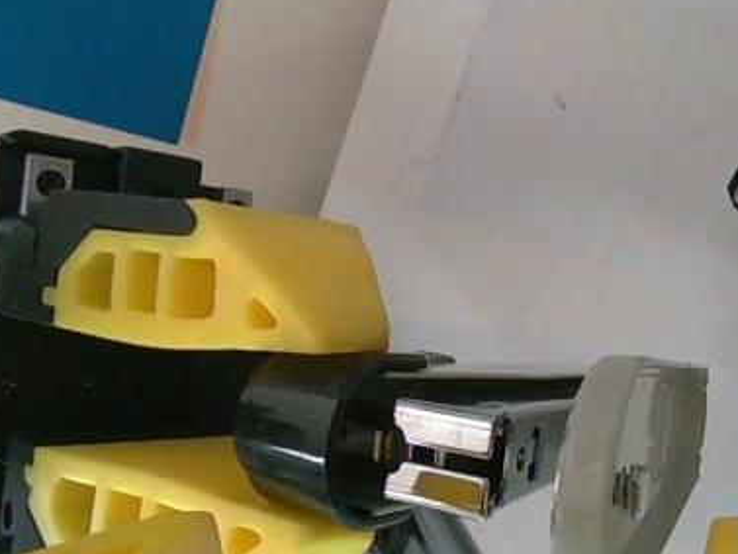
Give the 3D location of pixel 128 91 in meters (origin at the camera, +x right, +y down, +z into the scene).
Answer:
(-0.209, -0.163, 0.696)

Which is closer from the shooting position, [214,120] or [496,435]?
[496,435]

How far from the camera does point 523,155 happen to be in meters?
0.408

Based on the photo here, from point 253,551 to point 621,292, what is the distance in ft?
0.753

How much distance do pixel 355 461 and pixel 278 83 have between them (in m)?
0.653

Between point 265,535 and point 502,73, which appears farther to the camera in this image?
point 502,73

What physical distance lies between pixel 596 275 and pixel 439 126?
21.6cm

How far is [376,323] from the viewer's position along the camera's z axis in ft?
0.428

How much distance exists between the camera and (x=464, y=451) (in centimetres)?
11.2

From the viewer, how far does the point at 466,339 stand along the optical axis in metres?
0.426

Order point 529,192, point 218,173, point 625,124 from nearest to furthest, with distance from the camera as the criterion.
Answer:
point 625,124 → point 529,192 → point 218,173

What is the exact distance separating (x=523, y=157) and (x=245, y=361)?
25.7 cm

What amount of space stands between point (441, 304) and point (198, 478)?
0.332m

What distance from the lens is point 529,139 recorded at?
406 mm

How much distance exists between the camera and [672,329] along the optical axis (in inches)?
11.17

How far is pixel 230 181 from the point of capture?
751 mm

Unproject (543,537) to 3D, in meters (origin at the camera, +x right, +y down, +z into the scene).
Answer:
(0.076, 0.114, 0.330)

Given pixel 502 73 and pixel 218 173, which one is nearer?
pixel 502 73

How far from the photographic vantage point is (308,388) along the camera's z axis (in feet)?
0.388

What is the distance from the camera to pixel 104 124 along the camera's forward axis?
701 millimetres

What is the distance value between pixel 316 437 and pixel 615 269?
0.776 ft

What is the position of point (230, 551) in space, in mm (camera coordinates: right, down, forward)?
(-22, 45, 128)

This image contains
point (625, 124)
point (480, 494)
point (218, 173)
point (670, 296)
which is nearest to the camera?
point (480, 494)
